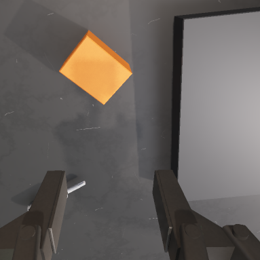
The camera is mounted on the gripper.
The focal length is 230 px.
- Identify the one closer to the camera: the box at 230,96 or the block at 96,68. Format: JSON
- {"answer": "block"}
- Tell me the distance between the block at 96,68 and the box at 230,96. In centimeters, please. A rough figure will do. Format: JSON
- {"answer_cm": 16}
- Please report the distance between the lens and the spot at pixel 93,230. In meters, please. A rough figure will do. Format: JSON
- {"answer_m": 0.43}
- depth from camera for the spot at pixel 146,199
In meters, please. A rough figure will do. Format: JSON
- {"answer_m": 0.40}
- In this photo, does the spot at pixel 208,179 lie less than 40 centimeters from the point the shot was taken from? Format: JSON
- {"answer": true}
